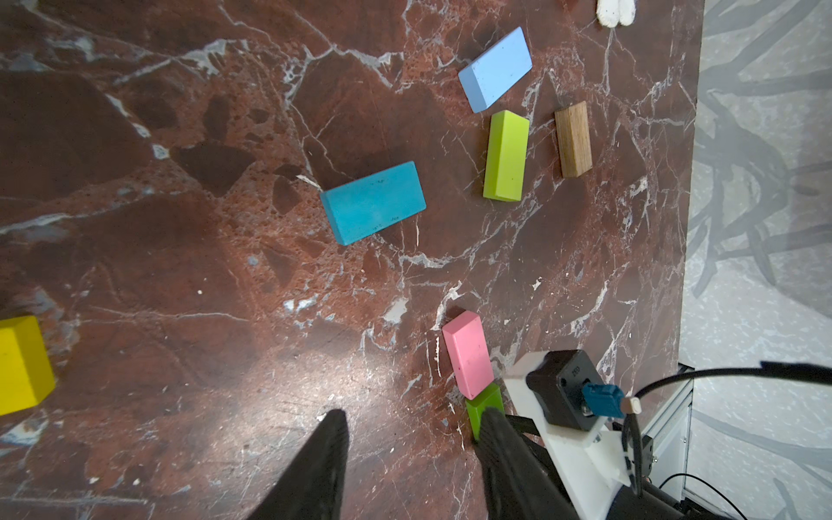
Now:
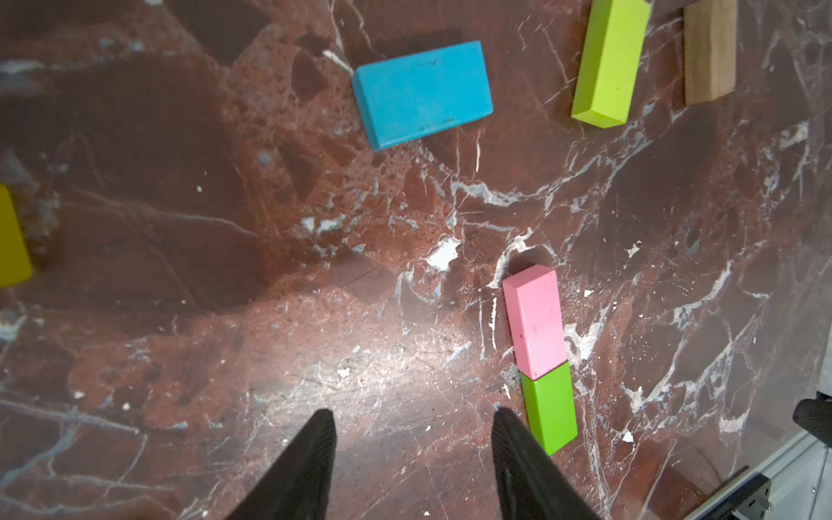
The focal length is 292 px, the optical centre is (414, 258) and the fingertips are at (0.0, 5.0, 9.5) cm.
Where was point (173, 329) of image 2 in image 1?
[178, 408]
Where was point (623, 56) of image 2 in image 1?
[514, 157]
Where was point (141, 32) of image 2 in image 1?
[152, 180]
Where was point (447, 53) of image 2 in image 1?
[391, 173]
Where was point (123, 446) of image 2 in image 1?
[133, 516]
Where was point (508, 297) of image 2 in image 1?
[447, 339]
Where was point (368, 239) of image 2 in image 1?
[337, 309]
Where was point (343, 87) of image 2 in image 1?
[313, 199]
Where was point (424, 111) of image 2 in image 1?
[376, 215]
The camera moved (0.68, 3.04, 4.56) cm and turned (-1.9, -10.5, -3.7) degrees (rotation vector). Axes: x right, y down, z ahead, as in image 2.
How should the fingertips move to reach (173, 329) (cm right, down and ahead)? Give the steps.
Match in image 1: (178, 408)
Lens distortion: small
Without the rotation = (178, 408) rotated by (1.9, 10.5, 3.7) degrees = (251, 368)
Parallax in x = 251 − 173 = 78 px
Pixels from centre = 251 − 414 = -163 px
Depth = (focal length × move right − pixels from centre × move ahead) / parallax = (292 × 0.68 − (-163) × 4.56) / 78 = (198.56 − (-743.28)) / 78 = 941.84 / 78 = 12.1 cm
Right of the camera = (x − centre x) × depth / focal length = (173 − 414) × 12.1 / 292 = -10.0 cm
Down from the camera = (y − centre y) × depth / focal length = (329 − 258) × 12.1 / 292 = 2.9 cm
Offset = (right, down, depth) − fingertips = (-10.0, 2.9, 12.1) − (0.0, 5.0, 9.5) = (-10.0, -2.1, 2.6) cm
Between the fingers? no
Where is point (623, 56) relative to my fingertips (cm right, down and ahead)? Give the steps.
Match in image 1: (514, 157)
Lens distortion: small
Without the rotation = (514, 157) rotated by (1.9, 10.5, 3.7) degrees = (588, 146)
Parallax in y = 146 − 56 = 90 px
Pixels from centre = 146 − 258 = -112 px
Depth = (focal length × move down − pixels from centre × move ahead) / parallax = (292 × 3.04 − (-112) × 4.56) / 90 = (887.68 − (-510.72)) / 90 = 1398.4 / 90 = 15.5 cm
Right of the camera ≈ 11.1 cm
Down from the camera ≈ -10.0 cm
Offset = (right, down, depth) − fingertips = (11.1, -10.0, 15.5) − (0.0, 5.0, 9.5) = (11.1, -15.0, 6.0) cm
Between the fingers? no
